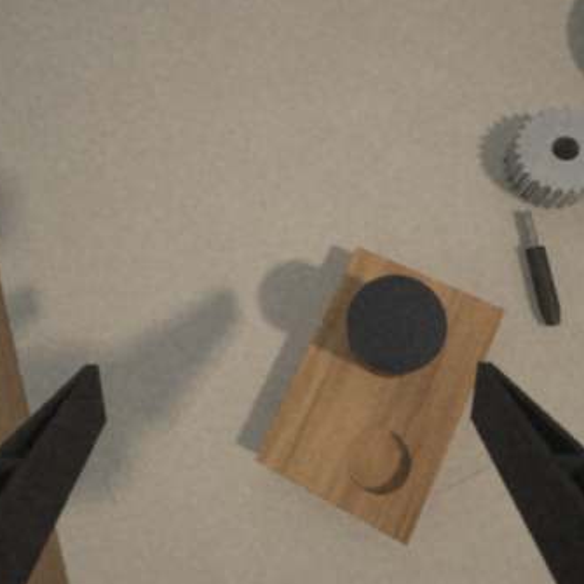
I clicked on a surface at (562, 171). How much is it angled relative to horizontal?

0°

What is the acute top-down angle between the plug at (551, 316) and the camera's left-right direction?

83°

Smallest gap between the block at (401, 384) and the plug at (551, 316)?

19 millimeters

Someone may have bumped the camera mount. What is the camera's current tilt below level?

77°

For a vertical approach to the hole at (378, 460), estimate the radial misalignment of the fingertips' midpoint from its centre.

35 millimeters

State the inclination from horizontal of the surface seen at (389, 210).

0°

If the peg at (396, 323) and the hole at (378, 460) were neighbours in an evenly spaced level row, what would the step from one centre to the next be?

50 millimeters

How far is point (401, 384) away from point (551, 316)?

74 millimeters

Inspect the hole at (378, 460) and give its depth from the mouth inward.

7 millimeters

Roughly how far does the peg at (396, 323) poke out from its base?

46 millimeters

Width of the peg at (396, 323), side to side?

34 millimeters

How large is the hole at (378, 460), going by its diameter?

26 millimeters

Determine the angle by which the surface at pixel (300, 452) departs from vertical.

90°

